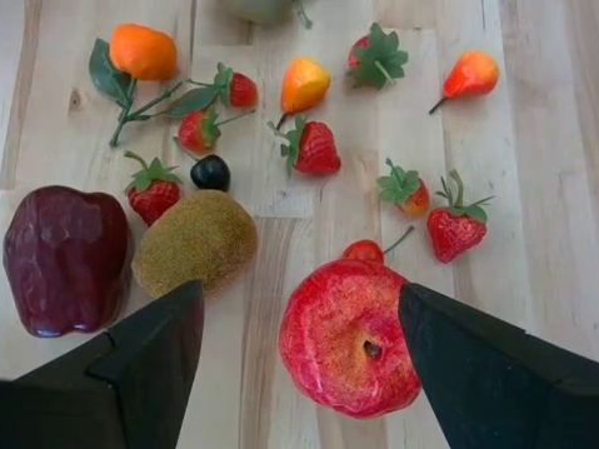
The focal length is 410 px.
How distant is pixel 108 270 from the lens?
212 millimetres

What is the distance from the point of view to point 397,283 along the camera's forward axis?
19.2 centimetres

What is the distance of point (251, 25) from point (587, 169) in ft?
0.811

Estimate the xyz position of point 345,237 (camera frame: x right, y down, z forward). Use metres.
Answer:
(0.029, 0.008, 0.263)

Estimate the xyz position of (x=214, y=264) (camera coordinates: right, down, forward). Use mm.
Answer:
(-45, 21, 210)

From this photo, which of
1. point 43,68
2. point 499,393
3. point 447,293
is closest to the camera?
point 499,393

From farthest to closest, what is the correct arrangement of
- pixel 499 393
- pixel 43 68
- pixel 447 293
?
pixel 43 68 > pixel 447 293 > pixel 499 393

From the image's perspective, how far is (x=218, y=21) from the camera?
0.294 metres

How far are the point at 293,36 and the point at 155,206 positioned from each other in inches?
6.23

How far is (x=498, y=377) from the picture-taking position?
0.071 meters

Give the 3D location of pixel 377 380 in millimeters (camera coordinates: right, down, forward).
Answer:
(34, 70, 183)

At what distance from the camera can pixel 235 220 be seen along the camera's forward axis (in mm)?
218

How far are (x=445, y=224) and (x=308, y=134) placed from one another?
97mm

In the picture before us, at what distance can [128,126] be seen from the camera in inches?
10.78

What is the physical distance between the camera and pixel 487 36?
297 millimetres

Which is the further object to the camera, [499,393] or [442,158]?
[442,158]

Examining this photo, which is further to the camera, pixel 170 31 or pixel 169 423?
pixel 170 31

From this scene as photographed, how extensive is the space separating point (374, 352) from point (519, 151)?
0.584 feet

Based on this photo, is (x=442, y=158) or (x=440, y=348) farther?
(x=442, y=158)

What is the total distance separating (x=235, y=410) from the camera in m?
0.238

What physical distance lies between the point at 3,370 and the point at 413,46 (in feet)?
1.144

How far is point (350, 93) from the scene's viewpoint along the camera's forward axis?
0.932 feet

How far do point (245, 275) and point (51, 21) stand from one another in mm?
244
